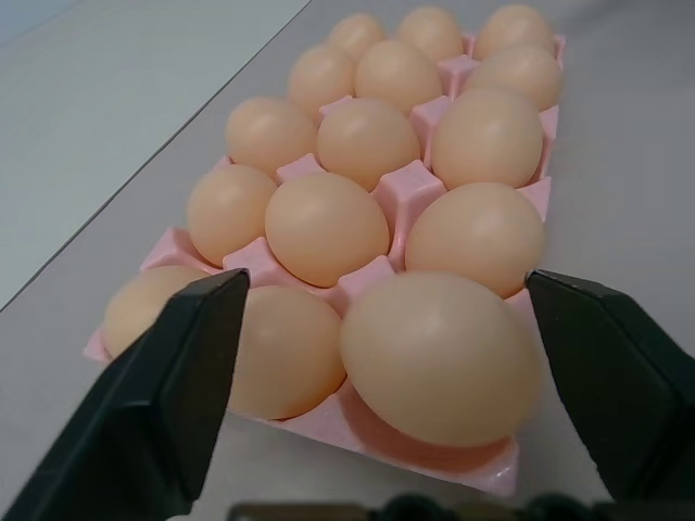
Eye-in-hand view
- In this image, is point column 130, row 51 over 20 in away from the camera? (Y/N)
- N
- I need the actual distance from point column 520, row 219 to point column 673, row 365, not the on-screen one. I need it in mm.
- 64 mm
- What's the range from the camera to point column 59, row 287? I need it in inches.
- 7.8 in
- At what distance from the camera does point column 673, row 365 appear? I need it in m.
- 0.062 m
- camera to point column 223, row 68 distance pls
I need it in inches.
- 12.7 in
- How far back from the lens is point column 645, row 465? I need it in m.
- 0.064 m
